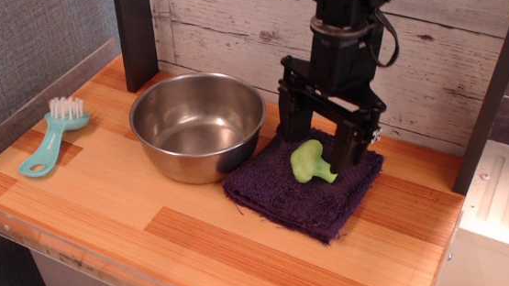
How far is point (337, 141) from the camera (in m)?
0.412
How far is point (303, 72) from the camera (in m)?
0.424
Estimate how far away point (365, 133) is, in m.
0.399
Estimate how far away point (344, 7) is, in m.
0.371
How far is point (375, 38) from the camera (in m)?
0.402
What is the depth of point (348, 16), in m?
0.372
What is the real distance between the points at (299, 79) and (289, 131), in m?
0.044
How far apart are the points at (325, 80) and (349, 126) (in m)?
0.039
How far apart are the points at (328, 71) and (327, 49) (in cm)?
1.6
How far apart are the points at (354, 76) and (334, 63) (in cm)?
2.5
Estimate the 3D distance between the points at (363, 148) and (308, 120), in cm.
6.1
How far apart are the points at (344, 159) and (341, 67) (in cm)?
6.7
